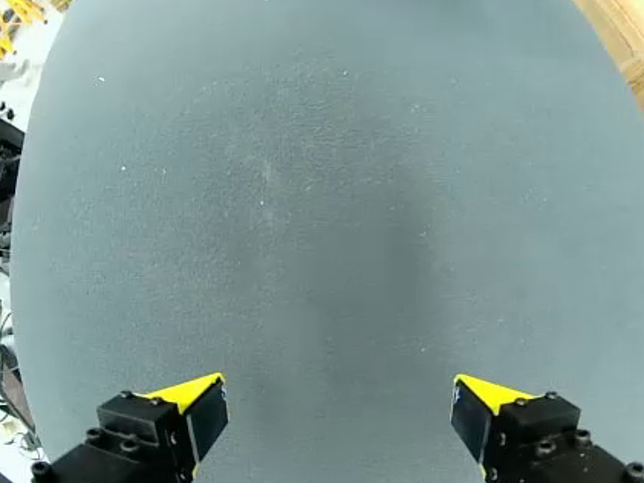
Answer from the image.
Distance of point (552, 197) from the lens?
A: 202 millimetres B: 109 millimetres
A
Distance between point (552, 197) and point (360, 191) please
A: 155 millimetres B: 307 millimetres
A
Estimate the distance from the camera to point (374, 450).
A: 176 millimetres B: 329 millimetres
A
Tell me the distance from the viewpoint to point (401, 257).
A: 195 millimetres B: 83 millimetres C: 127 millimetres D: 54 millimetres
A
